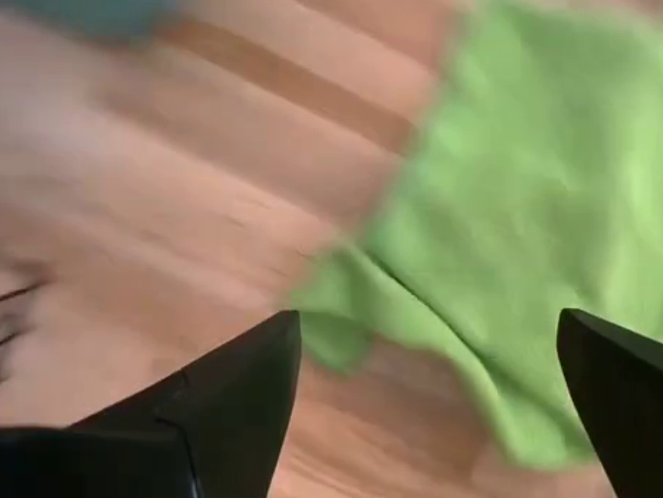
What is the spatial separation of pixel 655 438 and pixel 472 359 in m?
0.168

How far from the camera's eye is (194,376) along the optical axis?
7.4 centimetres

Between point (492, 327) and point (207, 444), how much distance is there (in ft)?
0.645

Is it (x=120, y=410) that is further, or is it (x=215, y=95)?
(x=215, y=95)

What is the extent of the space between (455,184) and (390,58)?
0.070 meters

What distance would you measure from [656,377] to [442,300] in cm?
16.7

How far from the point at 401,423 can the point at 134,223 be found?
0.167 meters

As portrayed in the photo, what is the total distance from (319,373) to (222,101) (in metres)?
0.142

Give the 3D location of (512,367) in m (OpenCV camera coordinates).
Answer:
(0.093, 0.061, 0.229)

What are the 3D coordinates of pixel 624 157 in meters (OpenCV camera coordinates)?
(0.155, -0.049, 0.228)

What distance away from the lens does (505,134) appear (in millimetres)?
231

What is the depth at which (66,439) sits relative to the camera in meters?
0.042

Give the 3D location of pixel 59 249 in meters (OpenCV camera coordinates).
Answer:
(-0.130, 0.000, 0.244)

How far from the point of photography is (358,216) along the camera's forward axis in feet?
0.760

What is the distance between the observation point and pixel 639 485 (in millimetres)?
71

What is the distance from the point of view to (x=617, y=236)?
0.229m

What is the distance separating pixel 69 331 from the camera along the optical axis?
0.818ft

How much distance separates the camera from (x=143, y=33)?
23.0cm

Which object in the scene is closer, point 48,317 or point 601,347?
point 601,347

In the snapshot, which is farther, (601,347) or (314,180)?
(314,180)

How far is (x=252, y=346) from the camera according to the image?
0.278ft
